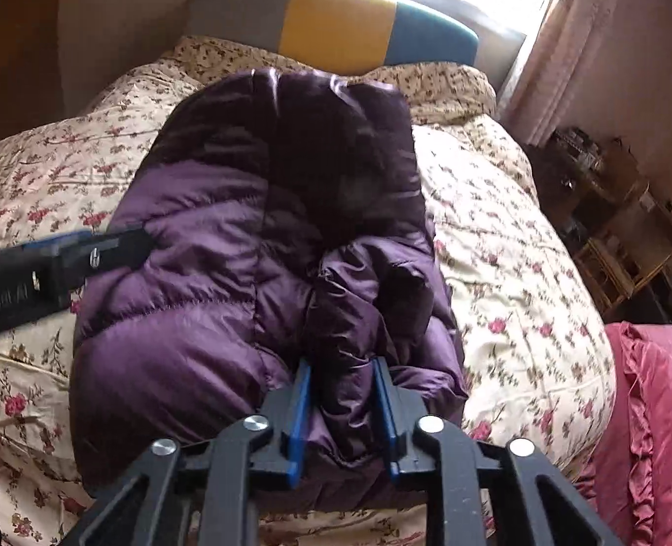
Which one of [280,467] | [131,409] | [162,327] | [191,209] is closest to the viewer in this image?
[280,467]

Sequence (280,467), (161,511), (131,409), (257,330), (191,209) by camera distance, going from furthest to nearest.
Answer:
1. (191,209)
2. (257,330)
3. (131,409)
4. (280,467)
5. (161,511)

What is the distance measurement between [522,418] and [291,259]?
25.3 cm

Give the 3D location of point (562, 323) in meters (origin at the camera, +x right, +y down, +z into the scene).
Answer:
(0.304, 0.061, 0.319)

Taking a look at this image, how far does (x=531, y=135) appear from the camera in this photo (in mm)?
1124

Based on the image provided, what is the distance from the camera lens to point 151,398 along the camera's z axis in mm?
92

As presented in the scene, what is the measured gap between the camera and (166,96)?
599mm

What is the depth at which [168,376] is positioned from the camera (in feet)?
0.32

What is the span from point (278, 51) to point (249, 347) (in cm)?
108.5

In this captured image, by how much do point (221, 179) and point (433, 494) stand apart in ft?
0.59

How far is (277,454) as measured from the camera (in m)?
0.07

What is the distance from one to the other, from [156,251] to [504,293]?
35.0cm

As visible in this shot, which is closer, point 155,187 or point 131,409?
point 131,409

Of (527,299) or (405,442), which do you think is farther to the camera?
(527,299)

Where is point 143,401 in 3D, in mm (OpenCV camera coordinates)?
(-74, 48, 91)

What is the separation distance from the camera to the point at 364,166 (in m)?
0.15

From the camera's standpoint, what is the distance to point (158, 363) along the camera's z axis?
0.318ft

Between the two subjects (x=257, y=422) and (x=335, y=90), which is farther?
(x=335, y=90)

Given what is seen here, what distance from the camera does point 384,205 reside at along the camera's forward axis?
15.0 cm

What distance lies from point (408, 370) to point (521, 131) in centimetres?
154.5

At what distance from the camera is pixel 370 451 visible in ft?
0.31

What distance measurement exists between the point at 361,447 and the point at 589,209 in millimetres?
1884

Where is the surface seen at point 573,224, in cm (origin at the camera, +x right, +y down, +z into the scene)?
(137.9, -31.5, 135.1)
